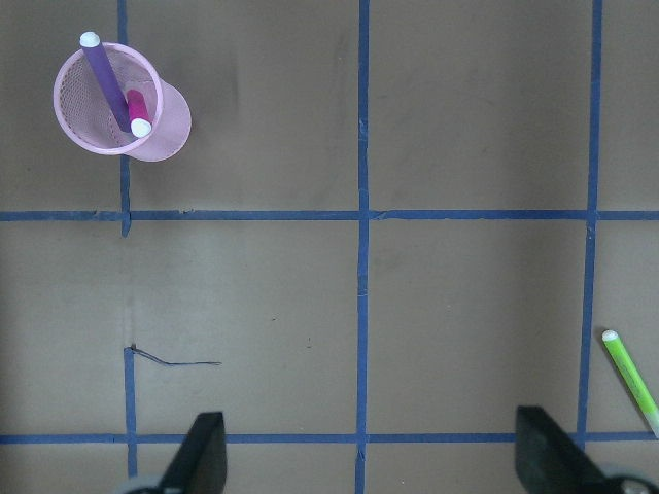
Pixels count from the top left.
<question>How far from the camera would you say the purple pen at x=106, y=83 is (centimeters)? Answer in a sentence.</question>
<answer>The camera sees the purple pen at x=106, y=83 at a depth of 38.2 cm.</answer>
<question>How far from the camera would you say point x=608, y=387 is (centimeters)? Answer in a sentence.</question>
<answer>The camera sees point x=608, y=387 at a depth of 51.6 cm.</answer>
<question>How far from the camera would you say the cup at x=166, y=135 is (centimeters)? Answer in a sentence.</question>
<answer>The camera sees the cup at x=166, y=135 at a depth of 42.9 cm.</answer>
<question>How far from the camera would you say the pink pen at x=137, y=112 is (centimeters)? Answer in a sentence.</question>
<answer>The camera sees the pink pen at x=137, y=112 at a depth of 41.2 cm.</answer>
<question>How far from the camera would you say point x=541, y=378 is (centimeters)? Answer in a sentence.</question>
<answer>The camera sees point x=541, y=378 at a depth of 51.5 cm.</answer>
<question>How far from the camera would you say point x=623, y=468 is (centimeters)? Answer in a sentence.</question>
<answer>The camera sees point x=623, y=468 at a depth of 52.3 cm.</answer>
